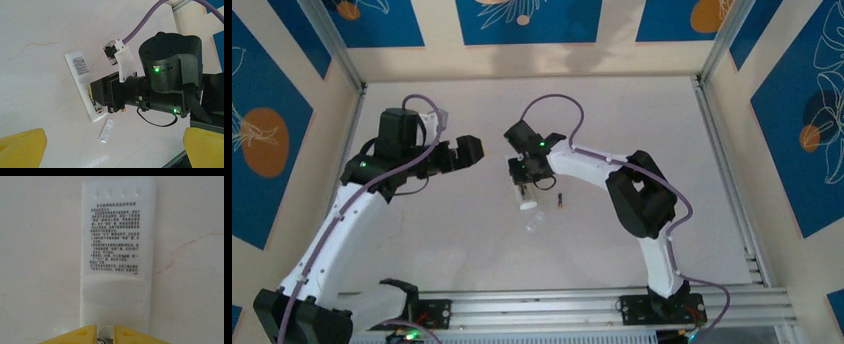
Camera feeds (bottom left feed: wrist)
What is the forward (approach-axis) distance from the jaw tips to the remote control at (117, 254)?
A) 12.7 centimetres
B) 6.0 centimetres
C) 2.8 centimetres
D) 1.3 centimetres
C
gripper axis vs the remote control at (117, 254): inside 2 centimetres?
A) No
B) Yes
A
